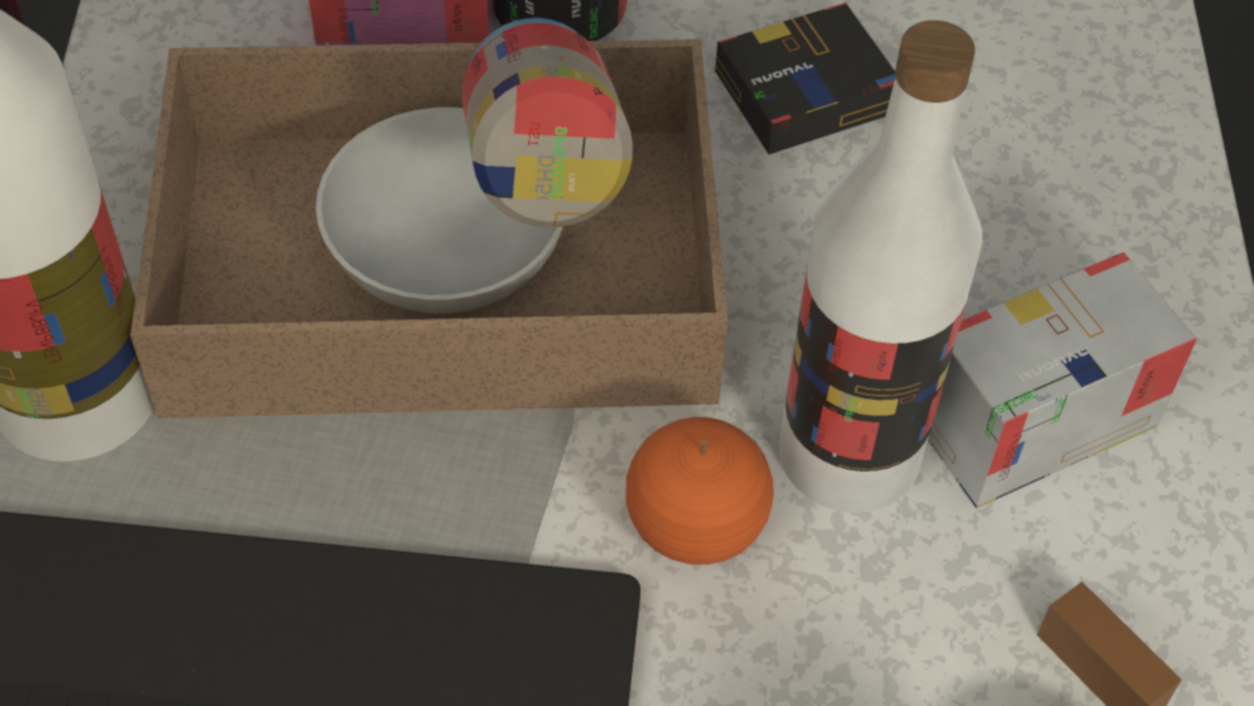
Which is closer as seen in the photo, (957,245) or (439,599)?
(957,245)

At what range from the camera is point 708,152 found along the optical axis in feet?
3.352

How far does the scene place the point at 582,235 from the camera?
1.079m

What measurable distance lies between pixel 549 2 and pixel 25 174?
0.402 metres

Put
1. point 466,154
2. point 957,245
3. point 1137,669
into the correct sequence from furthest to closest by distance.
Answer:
point 466,154
point 1137,669
point 957,245

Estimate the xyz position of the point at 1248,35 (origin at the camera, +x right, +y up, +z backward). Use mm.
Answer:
(737, 376, -2231)

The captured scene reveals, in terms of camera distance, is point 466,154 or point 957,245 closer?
point 957,245

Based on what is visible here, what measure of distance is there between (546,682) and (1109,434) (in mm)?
327

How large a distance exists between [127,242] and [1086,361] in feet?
1.759

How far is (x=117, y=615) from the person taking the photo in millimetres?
921

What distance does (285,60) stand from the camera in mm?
1063

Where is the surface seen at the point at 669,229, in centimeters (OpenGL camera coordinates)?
(2.5, 7.1, -108.2)

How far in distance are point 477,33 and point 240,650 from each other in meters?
0.414

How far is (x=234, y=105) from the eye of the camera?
1.090 meters

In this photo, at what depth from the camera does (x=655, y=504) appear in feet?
3.007

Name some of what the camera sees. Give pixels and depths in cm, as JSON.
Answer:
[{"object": "box", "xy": [1057, 378], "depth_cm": 93.3}, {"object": "bowl", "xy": [423, 219], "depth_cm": 107.8}]

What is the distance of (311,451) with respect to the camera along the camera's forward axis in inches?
39.09

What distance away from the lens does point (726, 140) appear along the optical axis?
113.0 centimetres
